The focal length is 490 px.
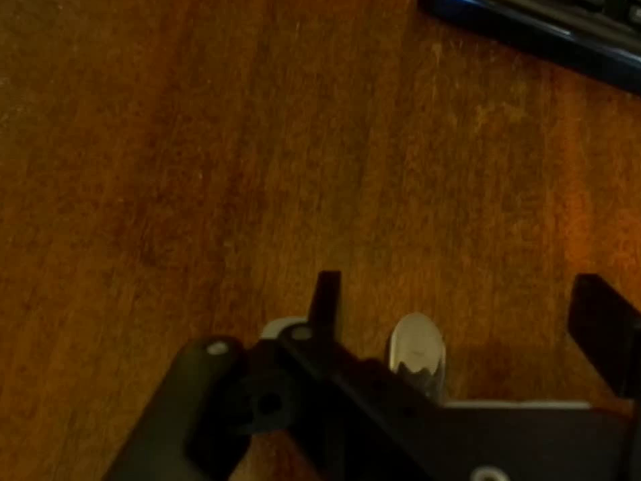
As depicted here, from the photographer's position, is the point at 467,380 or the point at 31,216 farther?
the point at 31,216

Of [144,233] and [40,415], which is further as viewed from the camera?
[144,233]

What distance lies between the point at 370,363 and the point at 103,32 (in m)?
0.219

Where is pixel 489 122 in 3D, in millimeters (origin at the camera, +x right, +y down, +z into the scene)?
(81, -57, 229)

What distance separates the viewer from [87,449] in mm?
176

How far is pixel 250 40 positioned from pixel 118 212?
0.104 meters

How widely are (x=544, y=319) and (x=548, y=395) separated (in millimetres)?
30

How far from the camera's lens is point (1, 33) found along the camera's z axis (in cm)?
24.1

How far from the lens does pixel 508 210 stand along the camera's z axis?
0.213 meters

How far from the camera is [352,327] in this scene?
0.192m

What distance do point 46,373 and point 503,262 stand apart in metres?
0.180

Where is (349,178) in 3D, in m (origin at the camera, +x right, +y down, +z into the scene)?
(0.013, -0.027, 0.217)

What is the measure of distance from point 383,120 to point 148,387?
0.487 ft

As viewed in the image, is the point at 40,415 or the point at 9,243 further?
the point at 9,243

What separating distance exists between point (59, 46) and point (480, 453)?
25.1 cm

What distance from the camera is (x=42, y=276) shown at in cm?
19.8

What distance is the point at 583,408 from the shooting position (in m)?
0.093

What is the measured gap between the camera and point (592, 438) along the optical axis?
8.4 centimetres

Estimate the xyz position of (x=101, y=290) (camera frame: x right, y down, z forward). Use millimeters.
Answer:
(-83, 19, 197)

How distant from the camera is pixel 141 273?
0.654ft

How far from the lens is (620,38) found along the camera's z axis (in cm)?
22.4
